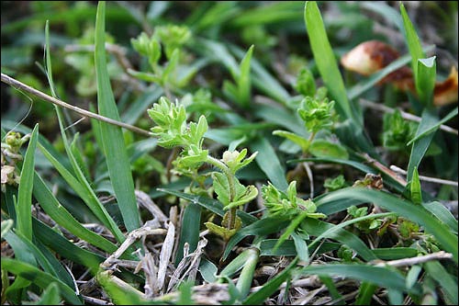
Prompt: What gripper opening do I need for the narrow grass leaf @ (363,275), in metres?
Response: 0.005 m

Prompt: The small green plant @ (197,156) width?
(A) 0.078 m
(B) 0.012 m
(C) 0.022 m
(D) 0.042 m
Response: (C) 0.022 m

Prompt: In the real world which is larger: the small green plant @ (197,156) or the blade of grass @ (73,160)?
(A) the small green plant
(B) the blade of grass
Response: (B) the blade of grass

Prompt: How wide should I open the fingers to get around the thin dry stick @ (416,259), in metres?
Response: 0.002 m

